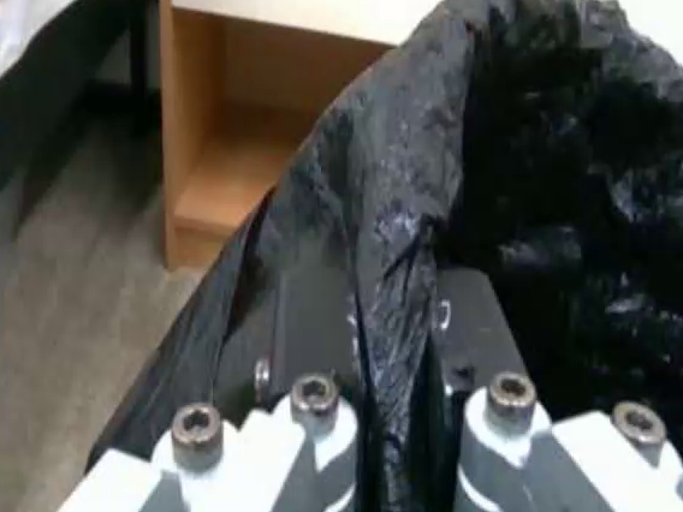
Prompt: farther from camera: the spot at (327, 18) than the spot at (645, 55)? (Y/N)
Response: Y.

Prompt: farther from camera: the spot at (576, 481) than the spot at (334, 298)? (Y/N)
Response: N.

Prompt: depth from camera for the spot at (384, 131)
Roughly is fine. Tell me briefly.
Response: It's about 13 cm away.

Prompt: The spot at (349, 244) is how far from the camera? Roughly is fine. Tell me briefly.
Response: Around 12 cm.

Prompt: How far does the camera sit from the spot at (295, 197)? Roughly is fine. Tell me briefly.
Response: That's 14 cm.

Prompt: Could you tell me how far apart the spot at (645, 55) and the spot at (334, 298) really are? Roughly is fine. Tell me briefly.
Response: Close to 11 cm.

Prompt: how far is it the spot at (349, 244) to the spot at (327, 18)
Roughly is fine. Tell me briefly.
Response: That's roughly 54 cm.

